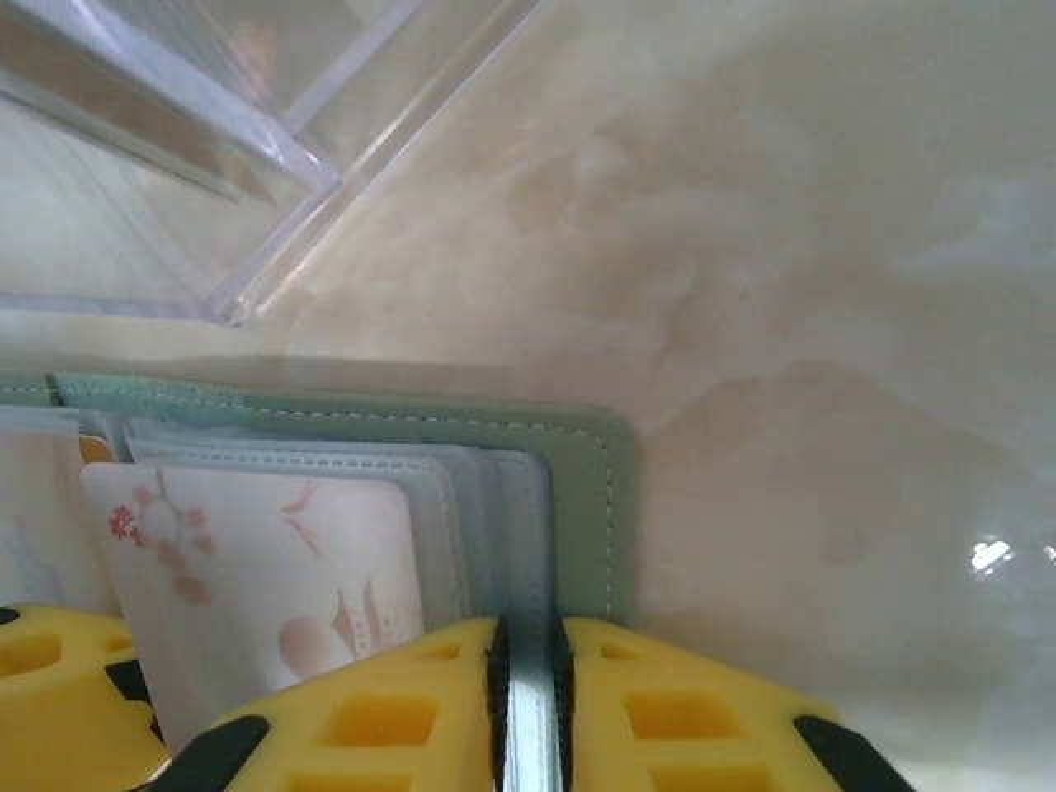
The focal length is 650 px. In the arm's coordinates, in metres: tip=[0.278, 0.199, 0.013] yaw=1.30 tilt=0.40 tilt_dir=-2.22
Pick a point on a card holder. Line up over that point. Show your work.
Card holder: at (586, 479)
Going straight down, the gripper lands at: (535, 644)
Error right in the image ~ 0.005 m
Error up in the image ~ 0.025 m
Image right, in the arm's axes = (cos(yaw), sin(yaw)) = (cos(1.30), sin(1.30)) = (0.267, 0.964)
Image up, in the arm's axes = (-sin(yaw), cos(yaw)) = (-0.964, 0.267)
Move = error right * image right + error up * image up = 0.005 * (0.267, 0.964) + 0.025 * (-0.964, 0.267) = (-0.023, 0.011) m
Target = tip + move = (0.278, 0.199) + (-0.023, 0.011) = (0.255, 0.210) m
Length of the move = sqrt((-0.023)**2 + 0.011**2) = 0.025 m
Lined up before the move (within 0.02 m)? 0.025 >= 0.02, so no
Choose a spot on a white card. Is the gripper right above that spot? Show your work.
White card: at (263, 561)
Going straight down, the gripper lands at: (535, 644)
Error right in the image ~ -0.037 m
Error up in the image ~ 0.011 m
Image right, in the arm's axes = (cos(yaw), sin(yaw)) = (cos(1.30), sin(1.30)) = (0.267, 0.964)
Image up, in the arm's axes = (-sin(yaw), cos(yaw)) = (-0.964, 0.267)
Move = error right * image right + error up * image up = -0.037 * (0.267, 0.964) + 0.011 * (-0.964, 0.267) = (-0.020, -0.033) m
Target = tip + move = (0.278, 0.199) + (-0.020, -0.033) = (0.258, 0.166) m
Length of the move = sqrt((-0.020)**2 + (-0.033)**2) = 0.039 m
Lined up (within 0.02 m)? 0.039 >= 0.02, so no
